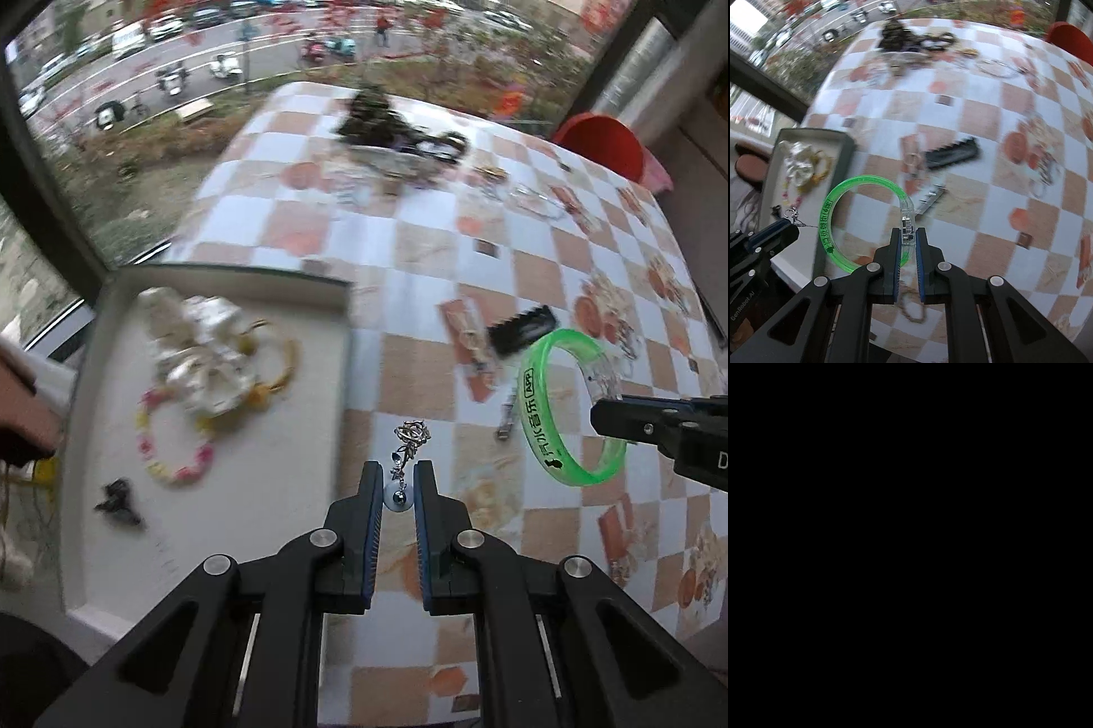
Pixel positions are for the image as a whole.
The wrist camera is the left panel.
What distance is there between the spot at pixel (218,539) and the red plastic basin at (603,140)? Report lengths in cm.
My estimate is 139.2 centimetres.
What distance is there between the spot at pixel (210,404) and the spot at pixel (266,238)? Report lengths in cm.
My estimate is 16.9 centimetres.
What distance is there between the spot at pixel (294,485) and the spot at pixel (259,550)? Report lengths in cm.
My estimate is 5.3 centimetres.
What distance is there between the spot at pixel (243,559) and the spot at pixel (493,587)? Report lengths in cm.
My estimate is 20.2 centimetres.
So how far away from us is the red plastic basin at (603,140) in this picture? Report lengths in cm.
Somewhere near 78.1 centimetres.
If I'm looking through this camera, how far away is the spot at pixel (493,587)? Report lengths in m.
Looks like 0.056 metres.
